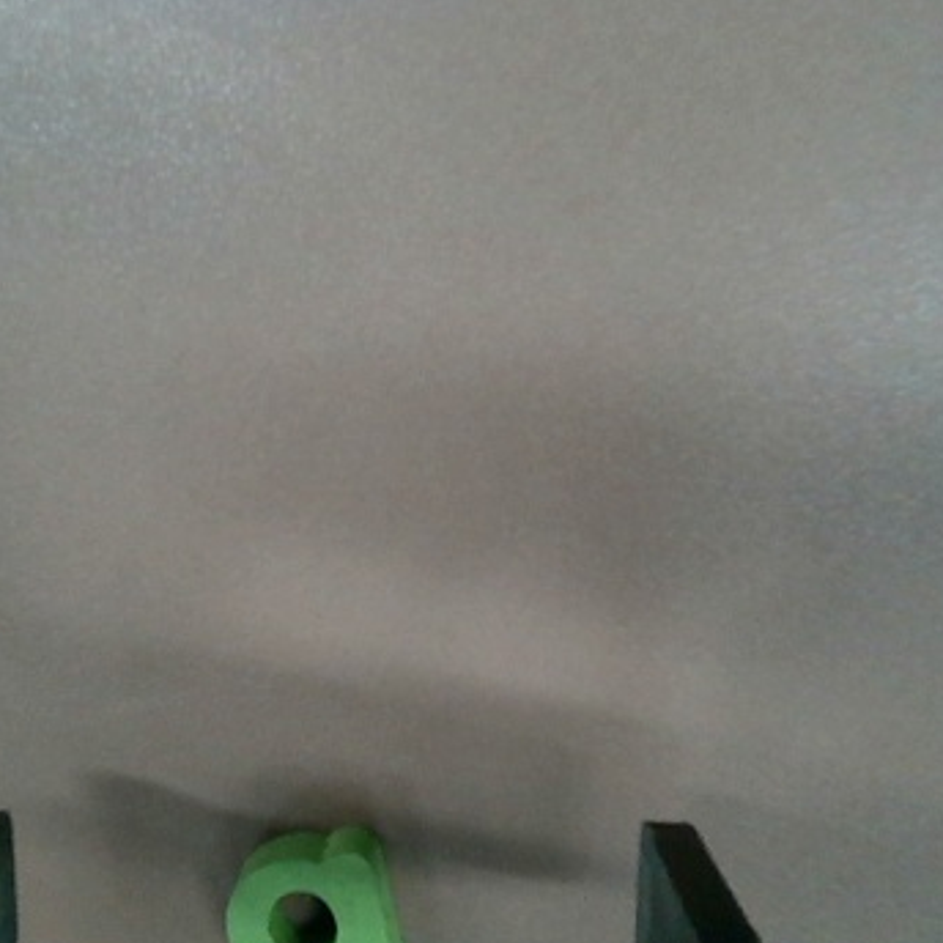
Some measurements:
Query: Is the gripper pointing at the green letter tightly enough, meaning within 2.2 centimeters?
A) Yes B) No
Result: A
Query: Tell me the distance between the camera and the green letter.
A) 32 centimeters B) 61 centimeters C) 118 centimeters D) 17 centimeters
Result: D
